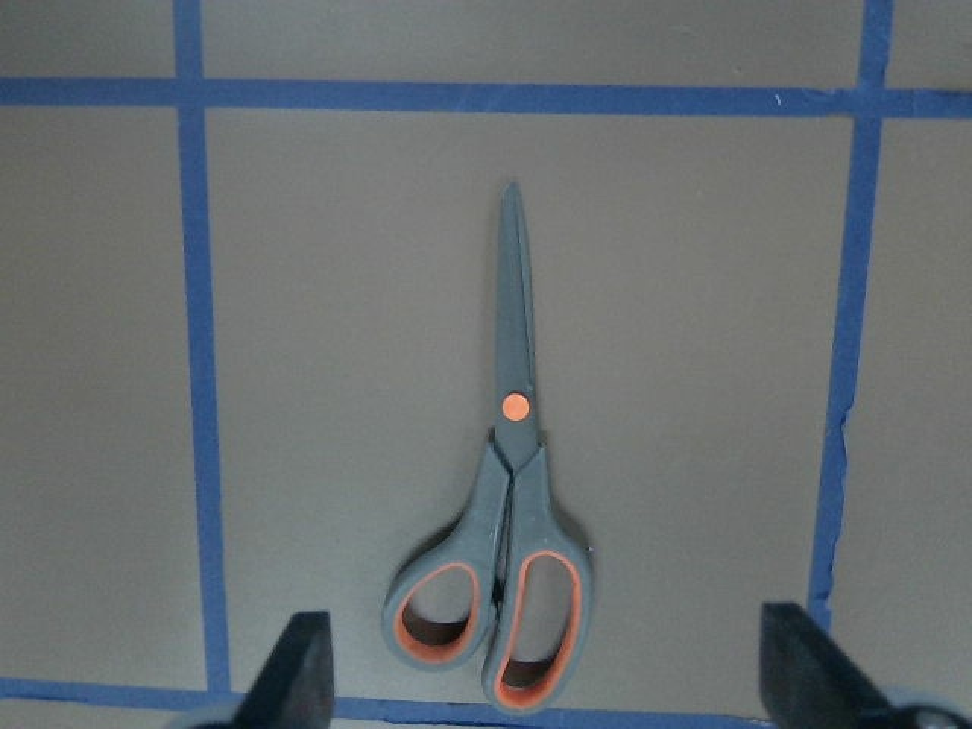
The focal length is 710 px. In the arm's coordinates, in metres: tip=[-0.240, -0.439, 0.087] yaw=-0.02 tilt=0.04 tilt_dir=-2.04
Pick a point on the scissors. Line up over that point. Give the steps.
Scissors: pixel (508, 524)
Where the gripper would land: (528, 485)
Offset right in the image ≈ -0.008 m
Offset up in the image ≈ -0.017 m
Image right, in the arm's axes = (cos(yaw), sin(yaw)) = (cos(-0.02), sin(-0.02)) = (1.000, -0.020)
Image up, in the arm's axes = (-sin(yaw), cos(yaw)) = (0.020, 1.000)
Move = offset right × image right + offset up × image up = -0.008 × (1.000, -0.020) + (-0.017) × (0.020, 1.000) = (-0.008, -0.017) m
Goal = tip + move = (-0.240, -0.439) + (-0.008, -0.017) = (-0.248, -0.456) m
Distance to move = √((-0.008)² + (-0.017)²) = 0.019 m
Lined up already (within 0.02 m)? 0.019 < 0.02, so yes
